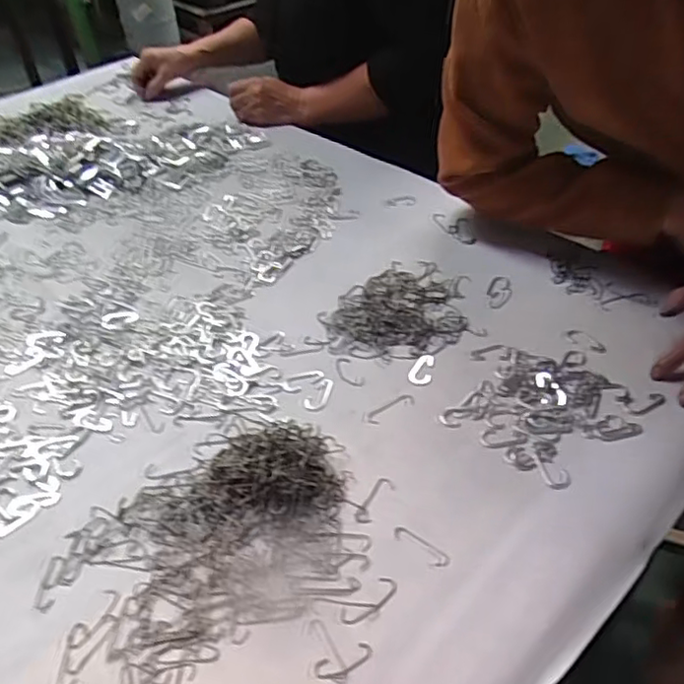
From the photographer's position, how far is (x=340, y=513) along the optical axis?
1.528 ft

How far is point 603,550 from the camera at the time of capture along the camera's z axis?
43.4 cm

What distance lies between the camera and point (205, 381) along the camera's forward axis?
579mm

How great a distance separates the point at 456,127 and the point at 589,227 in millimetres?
166

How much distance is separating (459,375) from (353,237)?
0.798ft

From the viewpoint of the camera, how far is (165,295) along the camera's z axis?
678mm

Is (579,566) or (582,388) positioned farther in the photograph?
(582,388)

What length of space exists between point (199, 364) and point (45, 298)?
0.221 meters

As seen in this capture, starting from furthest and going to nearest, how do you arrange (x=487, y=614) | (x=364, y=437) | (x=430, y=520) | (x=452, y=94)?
(x=452, y=94) → (x=364, y=437) → (x=430, y=520) → (x=487, y=614)

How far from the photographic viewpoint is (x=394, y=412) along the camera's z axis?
0.537 metres

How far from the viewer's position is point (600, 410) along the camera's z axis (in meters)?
0.522

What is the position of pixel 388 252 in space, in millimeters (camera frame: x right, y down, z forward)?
(51, -98, 693)

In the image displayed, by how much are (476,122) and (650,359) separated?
0.280 metres

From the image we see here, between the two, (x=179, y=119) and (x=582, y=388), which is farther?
(x=179, y=119)

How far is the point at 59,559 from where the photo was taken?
0.456 meters

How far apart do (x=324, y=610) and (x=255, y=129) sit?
76.0 cm

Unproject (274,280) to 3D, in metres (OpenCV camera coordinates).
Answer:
(-0.073, -0.066, 0.681)

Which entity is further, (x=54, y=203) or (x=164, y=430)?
(x=54, y=203)

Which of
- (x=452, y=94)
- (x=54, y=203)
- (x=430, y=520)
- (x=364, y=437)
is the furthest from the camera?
(x=54, y=203)

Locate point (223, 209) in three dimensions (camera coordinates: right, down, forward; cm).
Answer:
(-15.2, -16.9, 80.6)

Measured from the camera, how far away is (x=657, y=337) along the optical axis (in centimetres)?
56.4

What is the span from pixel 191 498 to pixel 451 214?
1.485 ft

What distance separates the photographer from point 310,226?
0.754 meters
